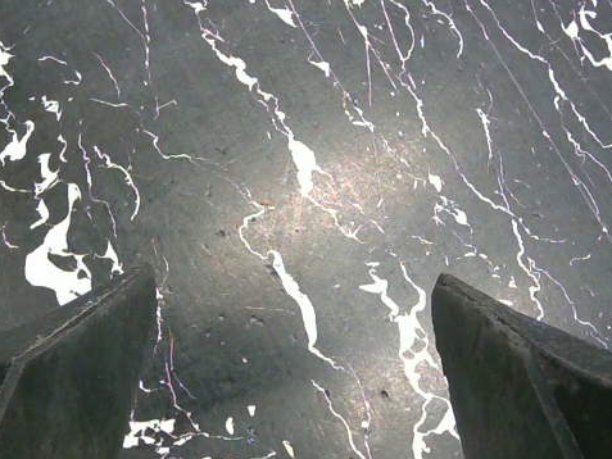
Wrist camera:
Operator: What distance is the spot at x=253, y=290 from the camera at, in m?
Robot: roughly 0.238 meters
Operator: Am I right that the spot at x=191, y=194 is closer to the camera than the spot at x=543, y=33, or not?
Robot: yes
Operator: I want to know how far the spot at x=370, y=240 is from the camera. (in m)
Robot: roughly 0.249 meters
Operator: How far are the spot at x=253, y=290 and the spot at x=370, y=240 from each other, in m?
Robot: roughly 0.062 meters
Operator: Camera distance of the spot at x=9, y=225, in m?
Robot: roughly 0.226 meters
